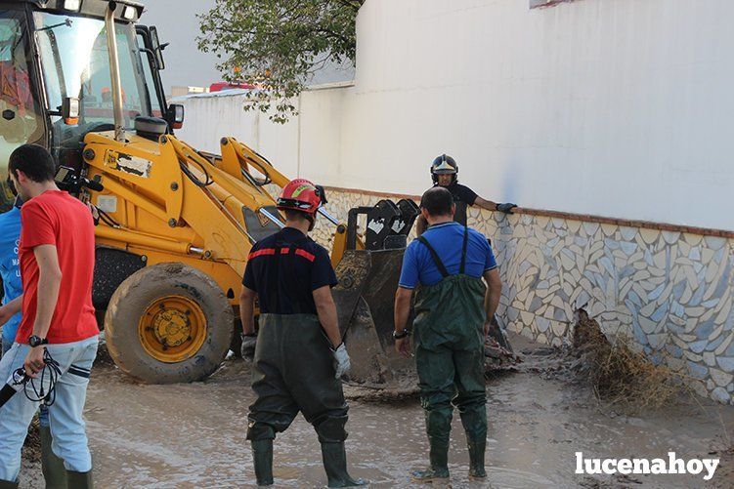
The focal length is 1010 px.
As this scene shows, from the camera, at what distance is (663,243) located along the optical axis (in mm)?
8227

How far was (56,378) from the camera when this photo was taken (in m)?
5.04

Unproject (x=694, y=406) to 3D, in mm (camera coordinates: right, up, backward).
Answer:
(2462, -1220, -7586)

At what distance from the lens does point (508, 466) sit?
6.59 meters

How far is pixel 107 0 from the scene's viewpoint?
9188mm

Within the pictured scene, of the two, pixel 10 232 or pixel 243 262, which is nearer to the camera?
pixel 10 232

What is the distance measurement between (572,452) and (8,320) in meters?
3.78

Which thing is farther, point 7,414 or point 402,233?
point 402,233

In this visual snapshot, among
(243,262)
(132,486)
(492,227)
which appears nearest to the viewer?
(132,486)

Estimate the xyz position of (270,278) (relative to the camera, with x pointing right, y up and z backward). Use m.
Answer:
(-0.56, -0.20, -5.84)

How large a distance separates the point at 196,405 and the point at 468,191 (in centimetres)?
349

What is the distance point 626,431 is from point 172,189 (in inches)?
166

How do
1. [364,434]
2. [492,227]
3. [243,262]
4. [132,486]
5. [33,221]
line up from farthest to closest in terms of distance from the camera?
[492,227] > [243,262] > [364,434] > [132,486] > [33,221]

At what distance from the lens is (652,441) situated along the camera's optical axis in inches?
278

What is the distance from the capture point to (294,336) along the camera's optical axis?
5.78 metres

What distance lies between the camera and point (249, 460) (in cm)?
662

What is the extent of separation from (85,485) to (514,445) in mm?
3112

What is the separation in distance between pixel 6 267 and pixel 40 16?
3.88 meters

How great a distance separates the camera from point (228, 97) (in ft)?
63.7

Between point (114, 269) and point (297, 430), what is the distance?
256 cm

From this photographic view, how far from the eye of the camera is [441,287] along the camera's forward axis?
6164 mm

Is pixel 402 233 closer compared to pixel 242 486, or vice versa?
pixel 242 486

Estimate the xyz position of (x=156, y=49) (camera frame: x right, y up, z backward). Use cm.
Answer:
(-211, 197, -1015)
